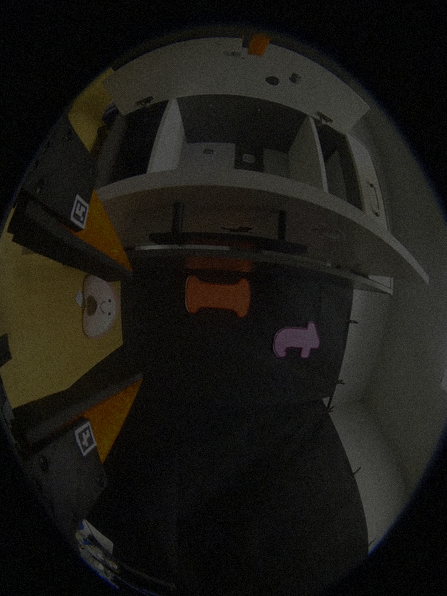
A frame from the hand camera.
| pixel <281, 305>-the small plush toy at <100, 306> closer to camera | The small plush toy at <100, 306>. |
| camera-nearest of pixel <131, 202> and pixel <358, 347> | Pixel <131, 202>. |
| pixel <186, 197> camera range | 15 cm. |
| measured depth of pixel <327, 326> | 95 cm. |
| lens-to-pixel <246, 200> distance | 16 cm. |
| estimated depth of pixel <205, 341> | 93 cm. |
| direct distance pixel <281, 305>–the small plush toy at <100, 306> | 87 cm. |
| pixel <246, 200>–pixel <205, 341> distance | 83 cm. |
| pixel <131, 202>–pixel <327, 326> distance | 112 cm. |
